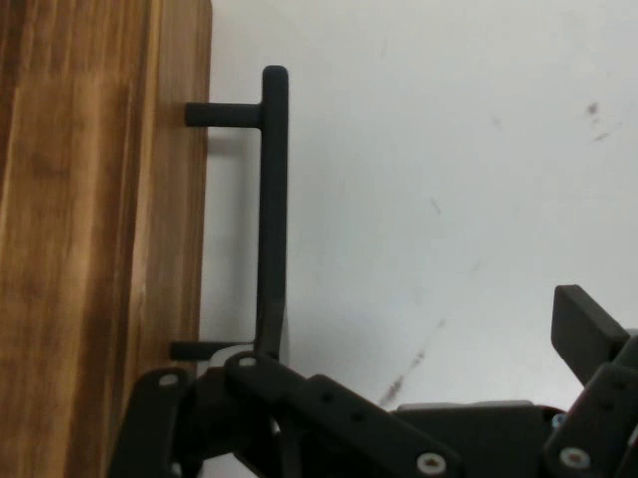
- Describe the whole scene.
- A black bar handle sticks out from a brown wooden panel on the left, above a pale surface with a few dark scuff marks. The black jaws of a gripper reach in from the bottom and right, with one of them close to the lower end of the handle.
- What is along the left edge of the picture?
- A brown wooden panel
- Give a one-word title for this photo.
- Handle
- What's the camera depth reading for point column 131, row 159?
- around 25.2 cm
